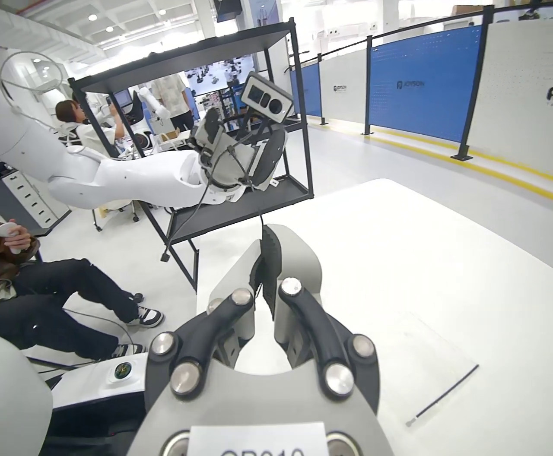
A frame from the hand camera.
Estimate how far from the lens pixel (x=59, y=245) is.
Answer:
184.0 centimeters
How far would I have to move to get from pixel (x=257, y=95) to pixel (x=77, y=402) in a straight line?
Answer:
80.2 centimeters
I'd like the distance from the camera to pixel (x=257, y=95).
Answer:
27.3 centimeters
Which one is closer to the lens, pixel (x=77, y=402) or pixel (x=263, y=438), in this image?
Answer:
pixel (x=263, y=438)
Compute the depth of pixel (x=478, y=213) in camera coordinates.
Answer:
105.5 centimeters
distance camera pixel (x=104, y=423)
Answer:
49.2 centimeters
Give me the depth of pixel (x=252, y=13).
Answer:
209.7 centimeters
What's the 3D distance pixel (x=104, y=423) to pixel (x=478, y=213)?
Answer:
173.0 centimeters
